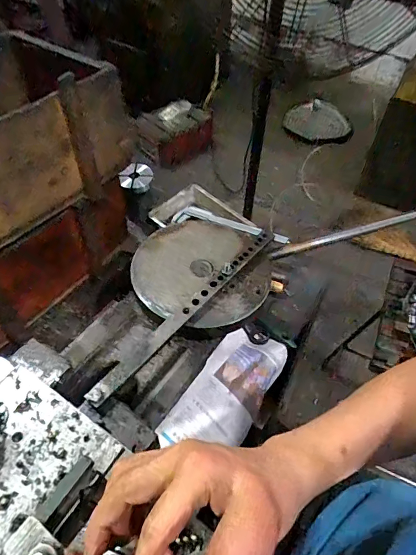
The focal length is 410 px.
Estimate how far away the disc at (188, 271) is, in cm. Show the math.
Edge pixels: (129, 274), (270, 274)
Physical size ≈ 19.2 cm
Size in the image = 270 - 129 = 141 px
Depth = focal length · physical size / size in the image = 410 · 19.2 / 141 = 55.8 cm
